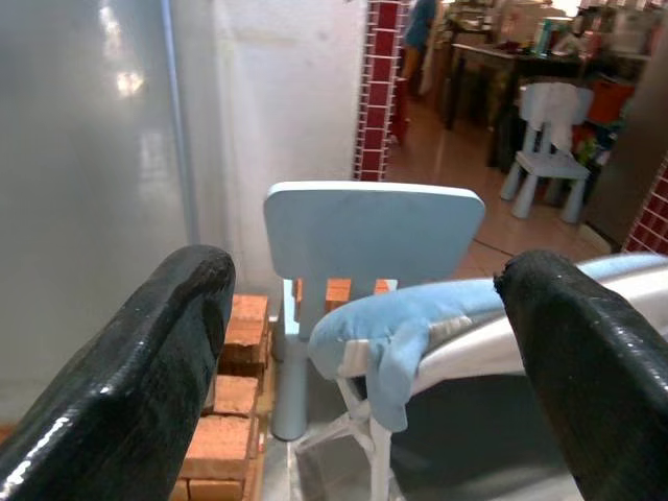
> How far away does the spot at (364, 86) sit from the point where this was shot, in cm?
92.5cm
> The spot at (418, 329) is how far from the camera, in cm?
37.5cm
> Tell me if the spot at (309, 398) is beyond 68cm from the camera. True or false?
true
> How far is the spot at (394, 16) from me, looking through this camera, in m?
0.877m
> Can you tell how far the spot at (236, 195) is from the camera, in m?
1.025m
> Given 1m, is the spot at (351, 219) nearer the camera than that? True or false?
true
